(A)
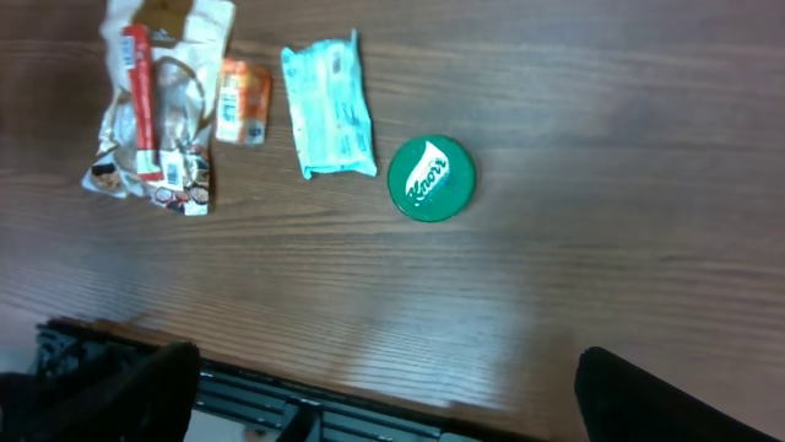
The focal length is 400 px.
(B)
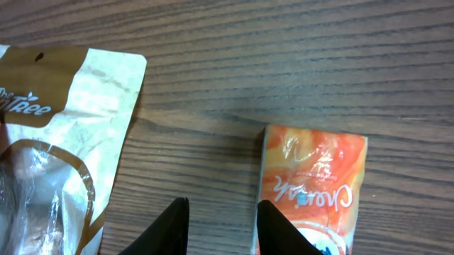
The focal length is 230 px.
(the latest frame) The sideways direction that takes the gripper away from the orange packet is left.
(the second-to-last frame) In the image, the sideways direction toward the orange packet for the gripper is left.
